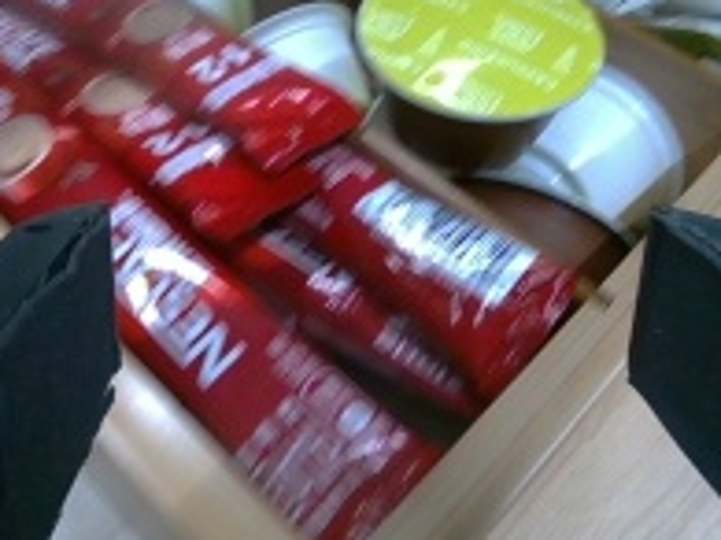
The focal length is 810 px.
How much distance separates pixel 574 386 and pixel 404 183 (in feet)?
0.169

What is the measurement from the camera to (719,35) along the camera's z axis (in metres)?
0.198

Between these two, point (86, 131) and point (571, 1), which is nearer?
point (86, 131)

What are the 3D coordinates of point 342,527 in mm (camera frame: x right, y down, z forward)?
(-3, 40, 129)

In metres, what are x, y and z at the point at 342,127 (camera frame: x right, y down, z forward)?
(-0.004, -0.029, 0.161)

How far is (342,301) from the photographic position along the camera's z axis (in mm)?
159

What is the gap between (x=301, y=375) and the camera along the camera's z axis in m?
0.136

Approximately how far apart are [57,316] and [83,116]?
10.0cm

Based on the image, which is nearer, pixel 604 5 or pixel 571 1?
pixel 571 1

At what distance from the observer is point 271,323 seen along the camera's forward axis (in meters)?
0.141

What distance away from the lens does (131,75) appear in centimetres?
16.9

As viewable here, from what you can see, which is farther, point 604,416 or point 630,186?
point 604,416

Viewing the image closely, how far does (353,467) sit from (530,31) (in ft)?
0.332

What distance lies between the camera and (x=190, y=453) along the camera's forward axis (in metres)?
0.126

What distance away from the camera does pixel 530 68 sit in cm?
16.8

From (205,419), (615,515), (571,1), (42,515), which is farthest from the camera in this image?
(615,515)

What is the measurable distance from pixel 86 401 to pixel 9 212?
7.9cm

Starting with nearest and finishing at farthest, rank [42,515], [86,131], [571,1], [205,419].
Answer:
1. [42,515]
2. [205,419]
3. [86,131]
4. [571,1]

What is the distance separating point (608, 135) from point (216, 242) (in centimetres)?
10.3

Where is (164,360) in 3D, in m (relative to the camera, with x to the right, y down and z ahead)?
(-0.033, 0.015, 0.136)

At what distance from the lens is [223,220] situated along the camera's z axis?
0.484 ft

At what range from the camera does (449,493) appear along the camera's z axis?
126mm

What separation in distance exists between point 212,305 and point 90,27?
0.079 metres
